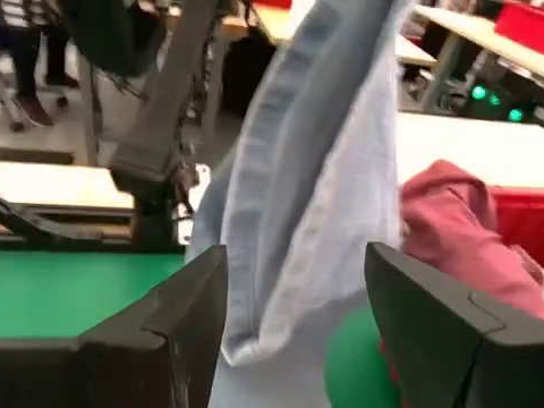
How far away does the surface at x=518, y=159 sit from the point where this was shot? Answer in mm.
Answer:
around 961 mm
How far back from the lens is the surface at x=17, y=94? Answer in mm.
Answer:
around 2292 mm
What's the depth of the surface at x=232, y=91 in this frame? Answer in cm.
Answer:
around 262.4 cm
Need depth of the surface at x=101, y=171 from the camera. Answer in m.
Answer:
around 0.614 m
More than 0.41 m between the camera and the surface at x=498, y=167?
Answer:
yes
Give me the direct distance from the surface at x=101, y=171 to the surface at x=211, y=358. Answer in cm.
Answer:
around 59.9 cm
